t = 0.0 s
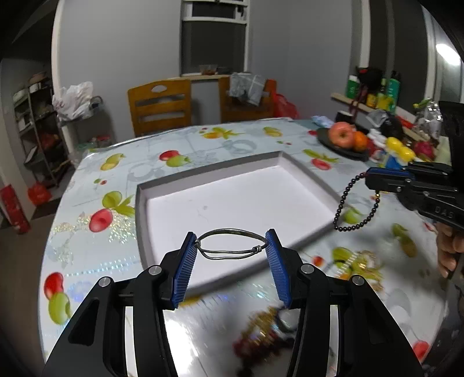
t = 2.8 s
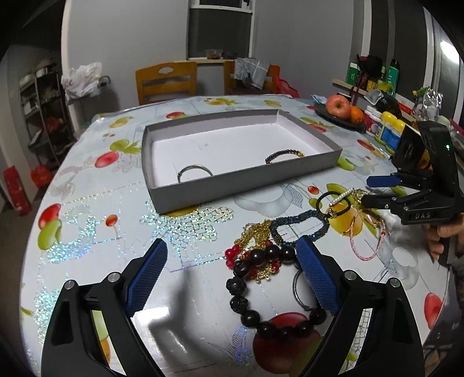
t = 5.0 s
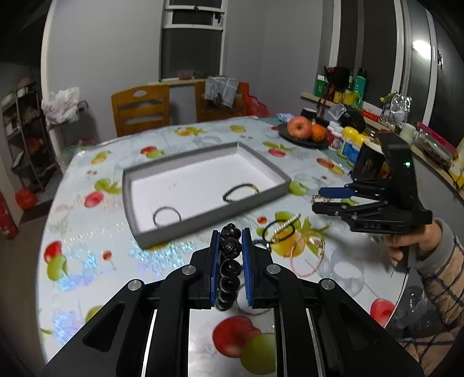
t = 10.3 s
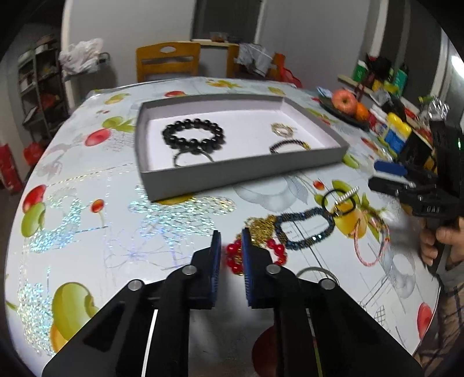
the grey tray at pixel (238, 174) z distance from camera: 0.178 meters
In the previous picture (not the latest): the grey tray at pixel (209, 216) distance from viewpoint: 0.259 meters
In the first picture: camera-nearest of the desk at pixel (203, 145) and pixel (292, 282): pixel (292, 282)
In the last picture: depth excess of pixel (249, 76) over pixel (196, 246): 0.922 meters
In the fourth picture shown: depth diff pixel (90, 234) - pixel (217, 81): -0.382 meters
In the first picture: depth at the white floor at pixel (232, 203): 0.288 meters
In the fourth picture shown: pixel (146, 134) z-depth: 0.232 meters
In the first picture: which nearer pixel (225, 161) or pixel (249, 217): pixel (249, 217)
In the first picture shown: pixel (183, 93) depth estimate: 0.968 meters
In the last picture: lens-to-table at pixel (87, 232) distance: 0.123 meters
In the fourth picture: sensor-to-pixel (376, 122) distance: 0.418 meters
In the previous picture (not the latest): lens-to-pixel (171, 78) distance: 1.143 meters
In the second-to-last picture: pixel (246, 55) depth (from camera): 1.210 meters
